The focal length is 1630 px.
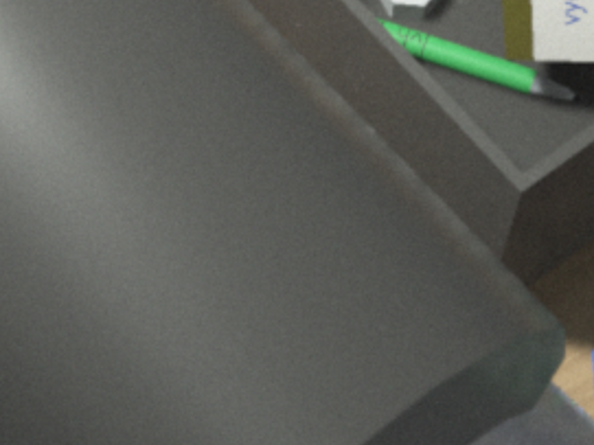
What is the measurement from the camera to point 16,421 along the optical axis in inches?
10.51

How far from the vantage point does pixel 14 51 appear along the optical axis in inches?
10.92

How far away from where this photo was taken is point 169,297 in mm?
257

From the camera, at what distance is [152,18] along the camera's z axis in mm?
286

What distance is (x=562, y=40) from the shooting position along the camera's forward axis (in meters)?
0.717

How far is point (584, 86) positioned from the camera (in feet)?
2.525
